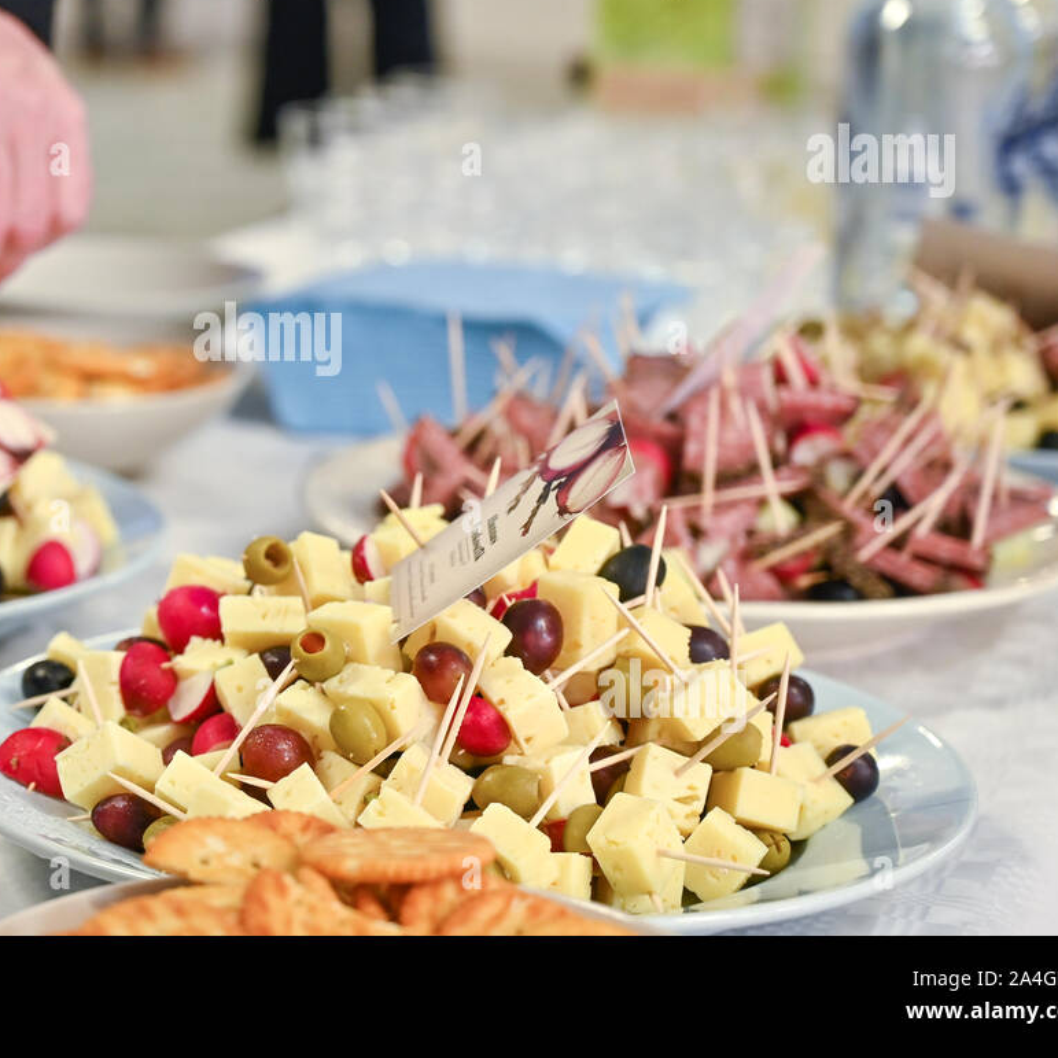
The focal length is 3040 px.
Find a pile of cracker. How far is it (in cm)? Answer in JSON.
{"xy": [334, 881], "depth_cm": 75.8}
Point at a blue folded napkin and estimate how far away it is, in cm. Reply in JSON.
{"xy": [410, 334], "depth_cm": 136.4}
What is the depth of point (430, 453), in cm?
111.5
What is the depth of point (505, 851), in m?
0.797
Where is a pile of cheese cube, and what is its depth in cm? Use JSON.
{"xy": [518, 699], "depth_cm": 83.6}
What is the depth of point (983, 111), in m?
1.543
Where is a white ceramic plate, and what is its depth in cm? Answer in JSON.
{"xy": [804, 889], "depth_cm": 81.7}
